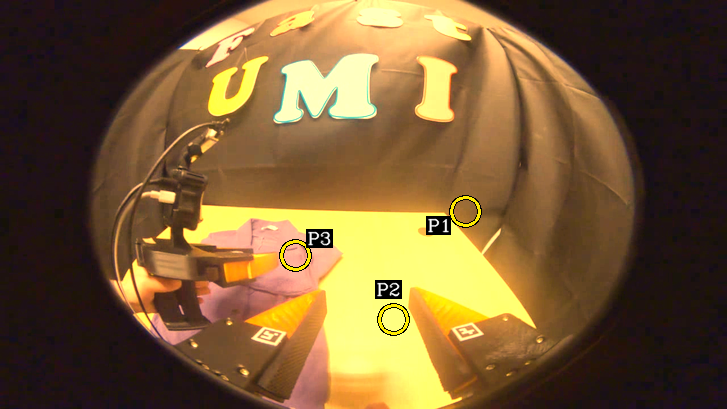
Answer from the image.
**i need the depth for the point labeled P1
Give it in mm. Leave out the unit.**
633

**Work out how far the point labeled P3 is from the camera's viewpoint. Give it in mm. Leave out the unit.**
371

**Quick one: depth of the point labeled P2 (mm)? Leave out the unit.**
262

